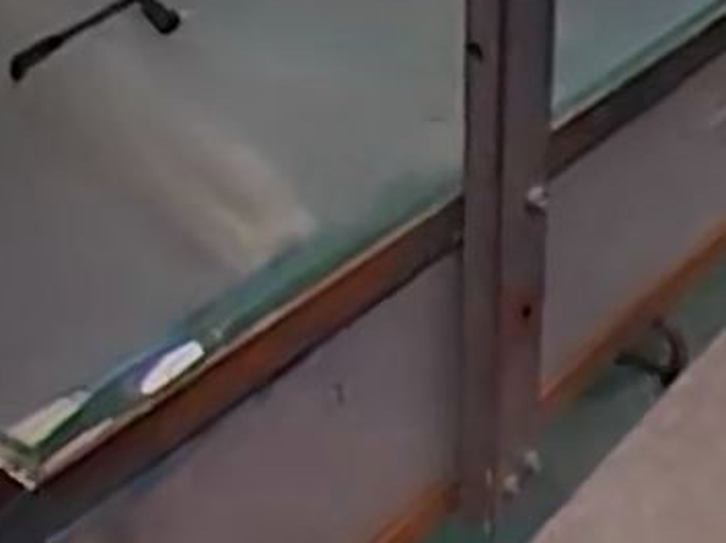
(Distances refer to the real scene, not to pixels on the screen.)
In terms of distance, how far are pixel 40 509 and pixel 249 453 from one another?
0.117 meters

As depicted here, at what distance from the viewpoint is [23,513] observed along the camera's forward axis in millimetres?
457

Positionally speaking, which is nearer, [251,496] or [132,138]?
[251,496]

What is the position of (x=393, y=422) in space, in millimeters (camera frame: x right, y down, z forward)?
(14, 69, 639)

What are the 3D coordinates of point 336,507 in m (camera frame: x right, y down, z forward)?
(-0.011, 0.103, 0.621)

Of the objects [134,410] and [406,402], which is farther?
[406,402]

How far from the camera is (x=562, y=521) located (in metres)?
0.748

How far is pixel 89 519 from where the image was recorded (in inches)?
19.14

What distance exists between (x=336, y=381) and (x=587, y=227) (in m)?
0.215

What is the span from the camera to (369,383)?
0.613m

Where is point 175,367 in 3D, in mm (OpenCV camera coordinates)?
(-66, 34, 503)

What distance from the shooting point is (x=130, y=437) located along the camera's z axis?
48.9cm

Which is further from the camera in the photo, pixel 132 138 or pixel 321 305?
pixel 132 138

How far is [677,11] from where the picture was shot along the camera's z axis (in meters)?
0.742

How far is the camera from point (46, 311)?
2.439ft

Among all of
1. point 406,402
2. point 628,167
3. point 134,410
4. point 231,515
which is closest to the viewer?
point 134,410

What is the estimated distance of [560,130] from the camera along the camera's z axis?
2.097ft

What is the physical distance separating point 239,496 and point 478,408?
151 millimetres

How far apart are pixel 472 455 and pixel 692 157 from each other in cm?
22.8

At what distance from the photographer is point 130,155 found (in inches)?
32.14

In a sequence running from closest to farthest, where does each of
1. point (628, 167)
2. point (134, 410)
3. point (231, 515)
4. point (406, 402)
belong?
point (134, 410), point (231, 515), point (406, 402), point (628, 167)

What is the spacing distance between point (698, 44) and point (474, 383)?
22.7 centimetres

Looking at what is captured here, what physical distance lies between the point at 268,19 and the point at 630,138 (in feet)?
0.735
